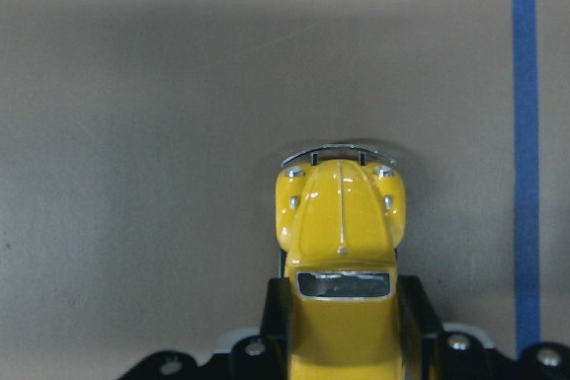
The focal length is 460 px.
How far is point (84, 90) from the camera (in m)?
0.187
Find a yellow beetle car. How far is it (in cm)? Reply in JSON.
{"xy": [340, 206], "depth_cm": 15.2}
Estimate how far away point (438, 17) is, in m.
0.191
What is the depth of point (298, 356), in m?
0.139
